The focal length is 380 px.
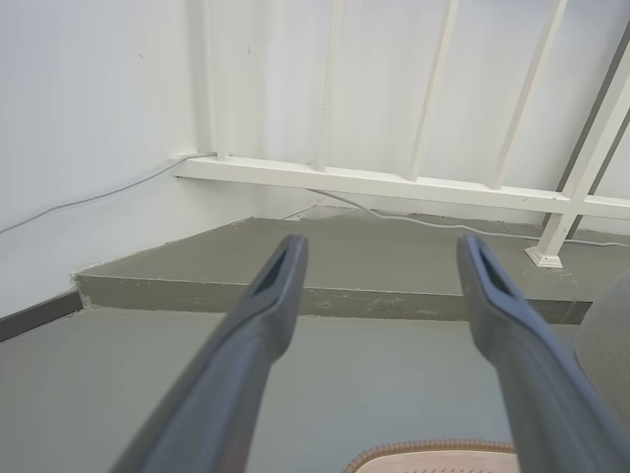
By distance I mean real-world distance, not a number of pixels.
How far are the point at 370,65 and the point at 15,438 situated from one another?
36.81 inches

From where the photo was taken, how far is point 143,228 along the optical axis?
30.66 inches

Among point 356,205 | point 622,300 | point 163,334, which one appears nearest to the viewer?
point 622,300

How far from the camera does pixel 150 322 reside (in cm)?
75.1

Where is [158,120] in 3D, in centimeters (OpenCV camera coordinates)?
(-27.1, -20.3, 69.0)

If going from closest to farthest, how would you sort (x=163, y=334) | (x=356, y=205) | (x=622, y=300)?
(x=622, y=300)
(x=163, y=334)
(x=356, y=205)

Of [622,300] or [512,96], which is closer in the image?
[622,300]

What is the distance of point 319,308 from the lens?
77.4cm

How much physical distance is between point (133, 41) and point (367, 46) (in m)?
0.50

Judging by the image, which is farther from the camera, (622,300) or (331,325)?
(331,325)

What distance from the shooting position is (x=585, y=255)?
93.3cm

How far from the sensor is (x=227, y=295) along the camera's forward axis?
29.67 inches

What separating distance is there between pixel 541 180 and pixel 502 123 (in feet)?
0.75

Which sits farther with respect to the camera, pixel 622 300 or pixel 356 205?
pixel 356 205

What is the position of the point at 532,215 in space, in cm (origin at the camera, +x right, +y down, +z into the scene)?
(63.2, -6.1, 101.7)

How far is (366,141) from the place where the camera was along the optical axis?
0.98 meters

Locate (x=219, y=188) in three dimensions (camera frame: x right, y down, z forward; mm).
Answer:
(-204, -106, 854)

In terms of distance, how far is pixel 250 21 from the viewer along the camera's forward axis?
0.71 m

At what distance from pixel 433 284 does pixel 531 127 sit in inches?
21.12

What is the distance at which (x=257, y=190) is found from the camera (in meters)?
0.94

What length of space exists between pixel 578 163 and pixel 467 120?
296mm

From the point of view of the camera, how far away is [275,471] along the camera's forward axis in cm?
54.0

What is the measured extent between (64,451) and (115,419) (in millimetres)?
68
